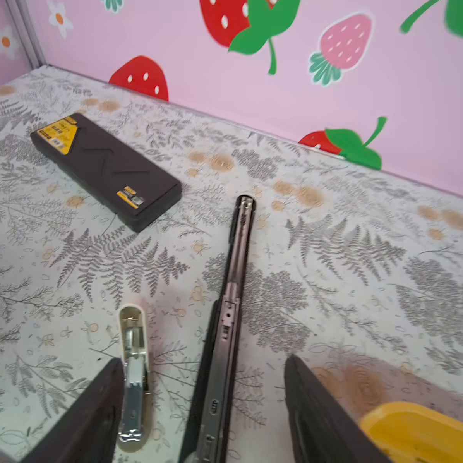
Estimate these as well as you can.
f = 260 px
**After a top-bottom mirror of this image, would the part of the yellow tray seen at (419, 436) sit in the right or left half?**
right

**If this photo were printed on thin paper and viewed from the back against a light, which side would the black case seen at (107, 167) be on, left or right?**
right

